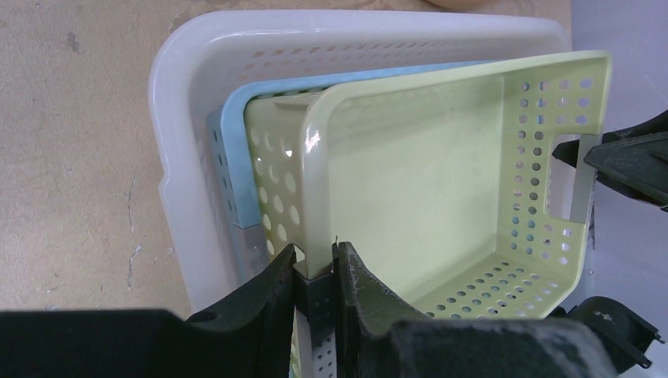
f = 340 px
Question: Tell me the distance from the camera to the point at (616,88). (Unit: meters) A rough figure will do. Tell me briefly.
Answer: About 0.52 m.

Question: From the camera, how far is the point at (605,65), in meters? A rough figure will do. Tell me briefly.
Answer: It's roughly 0.26 m from the lens.

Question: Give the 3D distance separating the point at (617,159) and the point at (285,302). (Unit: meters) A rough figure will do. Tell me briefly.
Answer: Around 0.28 m, point to point.

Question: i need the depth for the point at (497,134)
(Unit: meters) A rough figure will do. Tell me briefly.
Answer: Close to 0.32 m.

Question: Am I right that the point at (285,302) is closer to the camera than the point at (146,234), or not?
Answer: Yep

